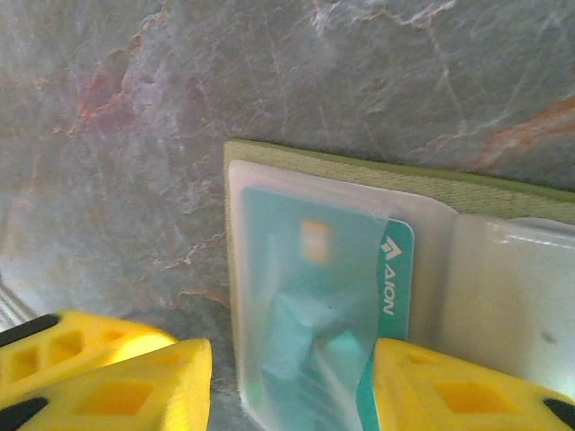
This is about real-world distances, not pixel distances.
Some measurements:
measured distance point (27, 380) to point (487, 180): 13.1 centimetres
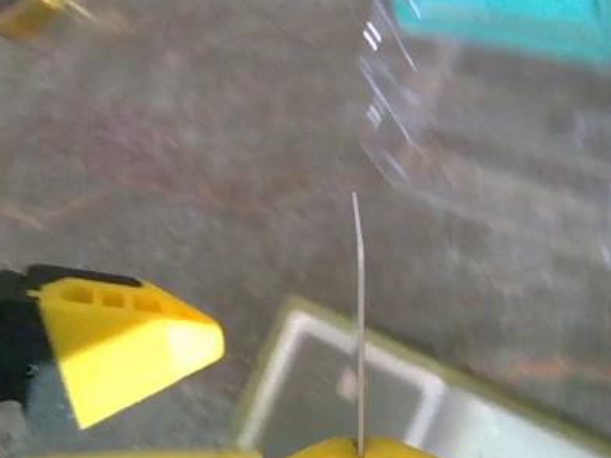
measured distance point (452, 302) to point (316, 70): 14.4 centimetres
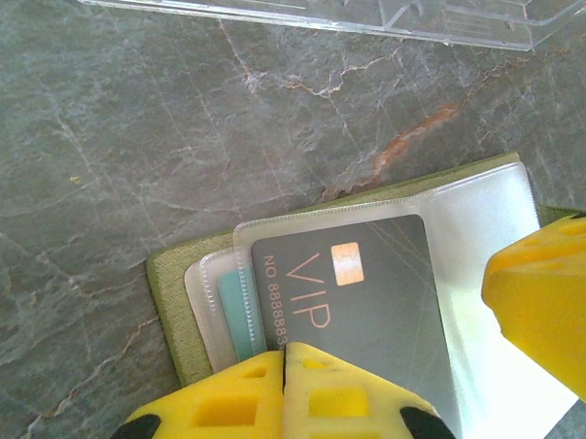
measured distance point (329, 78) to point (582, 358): 10.0 centimetres
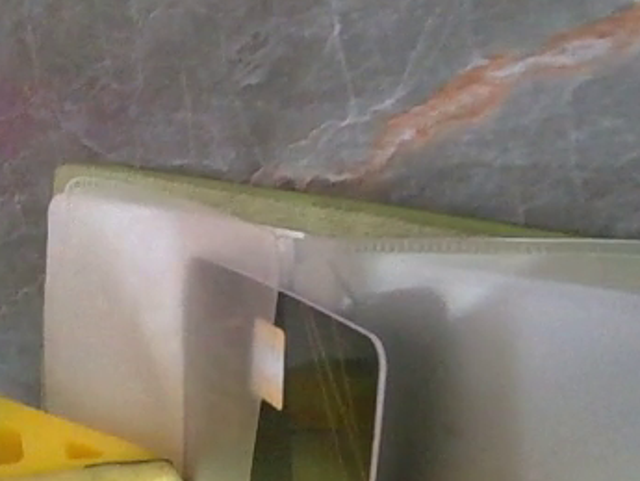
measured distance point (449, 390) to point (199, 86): 6.5 centimetres
